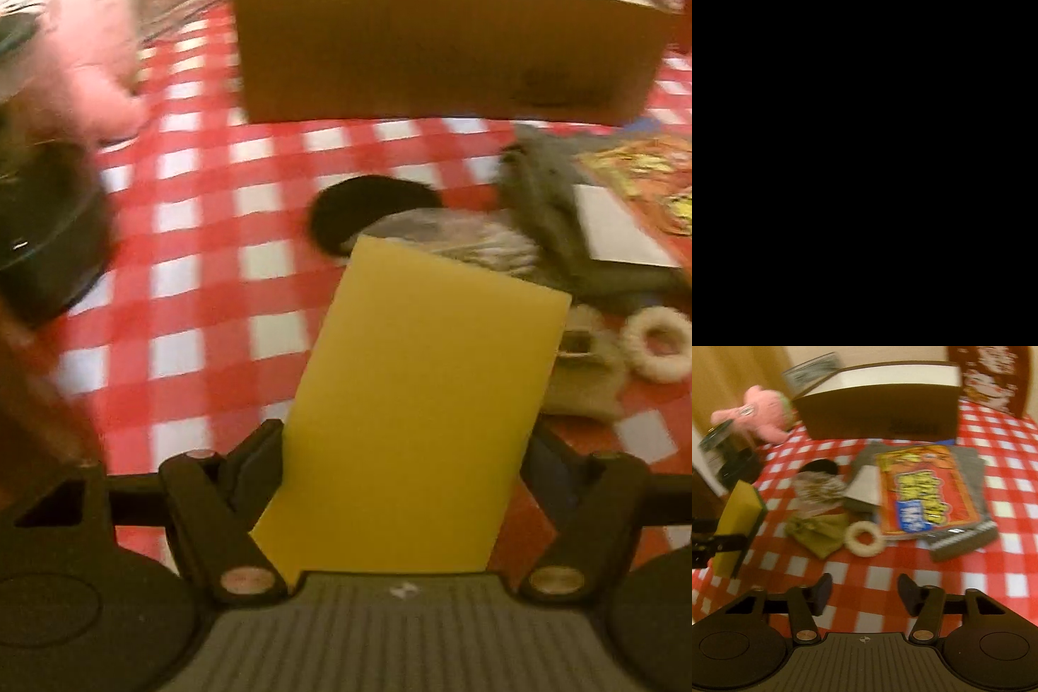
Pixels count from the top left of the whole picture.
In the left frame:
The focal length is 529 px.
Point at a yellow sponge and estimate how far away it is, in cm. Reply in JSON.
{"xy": [427, 404], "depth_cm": 14.3}
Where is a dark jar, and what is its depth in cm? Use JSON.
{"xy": [16, 207], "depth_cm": 20.6}
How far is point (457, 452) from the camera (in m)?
0.14
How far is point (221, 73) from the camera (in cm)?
43.3
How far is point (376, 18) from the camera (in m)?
0.33
